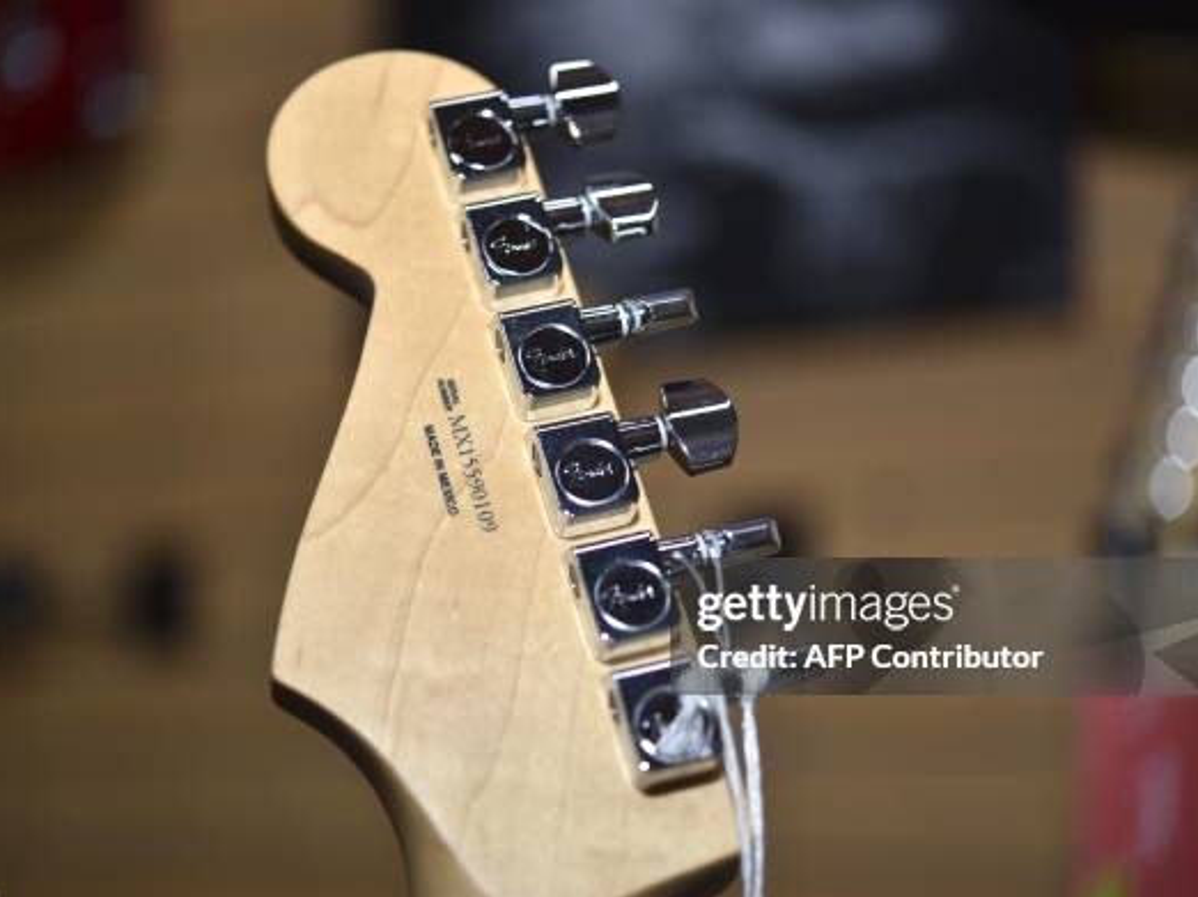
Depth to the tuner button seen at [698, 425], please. 49.8 cm
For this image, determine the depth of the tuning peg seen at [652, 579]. 48.8 cm
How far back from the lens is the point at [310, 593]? 50.0 cm
